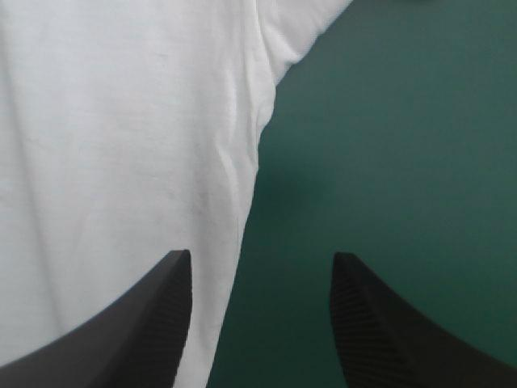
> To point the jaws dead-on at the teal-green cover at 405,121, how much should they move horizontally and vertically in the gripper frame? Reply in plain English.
Slide 7.1 cm right and 2.8 cm up.
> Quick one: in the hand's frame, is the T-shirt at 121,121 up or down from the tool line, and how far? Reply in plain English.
Moving 3.0 cm up aligns it.
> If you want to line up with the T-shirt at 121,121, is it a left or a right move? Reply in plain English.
Pretty sure it's left.
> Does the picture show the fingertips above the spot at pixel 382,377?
Yes.
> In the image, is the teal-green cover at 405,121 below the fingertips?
No.
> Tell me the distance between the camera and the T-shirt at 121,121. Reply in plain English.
About 18.8 cm.
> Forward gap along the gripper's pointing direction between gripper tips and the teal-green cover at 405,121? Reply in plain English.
It's 9.2 cm.
